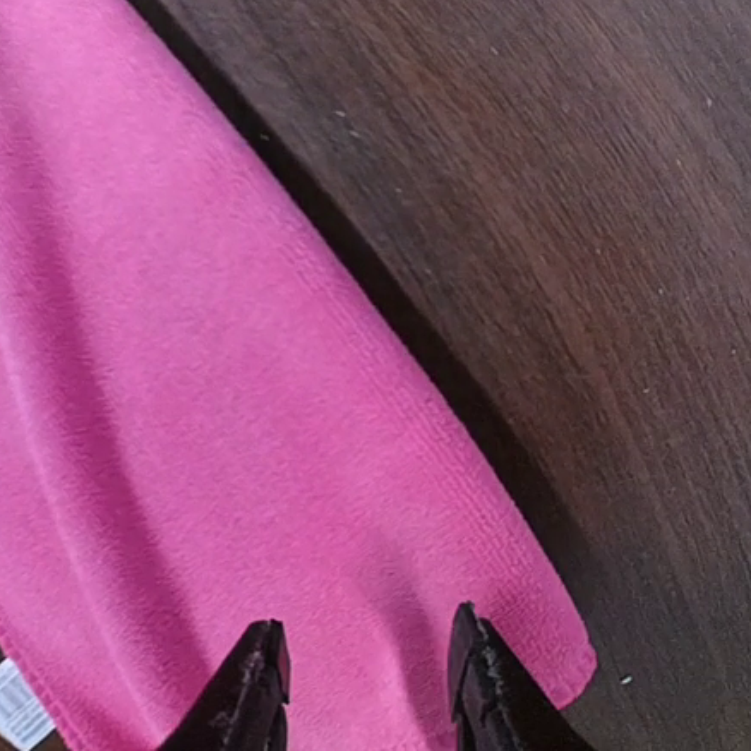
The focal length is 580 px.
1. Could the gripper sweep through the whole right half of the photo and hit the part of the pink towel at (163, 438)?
no
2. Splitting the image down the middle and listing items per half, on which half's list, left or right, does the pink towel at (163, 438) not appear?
right
